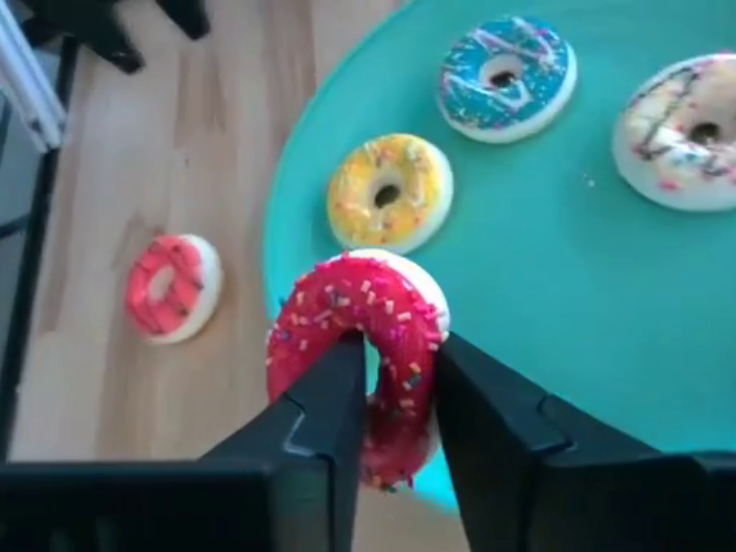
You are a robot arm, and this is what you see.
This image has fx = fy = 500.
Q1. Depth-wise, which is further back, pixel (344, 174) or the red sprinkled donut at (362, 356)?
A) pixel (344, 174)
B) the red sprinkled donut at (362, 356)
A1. A)

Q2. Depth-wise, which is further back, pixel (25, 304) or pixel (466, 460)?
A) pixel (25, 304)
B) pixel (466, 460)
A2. A)

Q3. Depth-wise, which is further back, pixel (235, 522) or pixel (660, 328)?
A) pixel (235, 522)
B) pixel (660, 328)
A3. B)

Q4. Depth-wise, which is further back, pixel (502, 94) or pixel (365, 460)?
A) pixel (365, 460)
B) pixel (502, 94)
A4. B)

